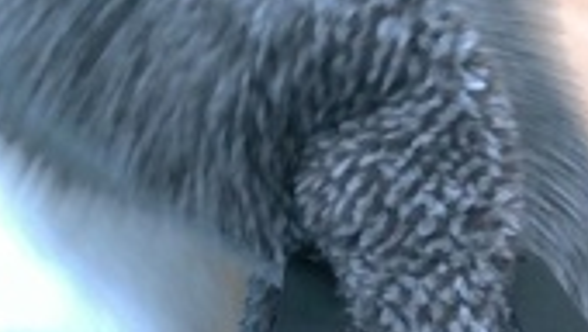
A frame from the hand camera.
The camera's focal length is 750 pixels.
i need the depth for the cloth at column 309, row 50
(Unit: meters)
I'd estimate 0.091 m.
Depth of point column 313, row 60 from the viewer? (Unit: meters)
Roughly 0.091 m.
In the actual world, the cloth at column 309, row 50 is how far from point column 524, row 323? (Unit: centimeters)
Around 4.0 cm.
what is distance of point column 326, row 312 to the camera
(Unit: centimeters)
It's roughly 8.2 cm from the lens.
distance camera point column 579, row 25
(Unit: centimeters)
About 28.0 cm.
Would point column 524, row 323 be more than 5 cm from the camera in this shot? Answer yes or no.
yes
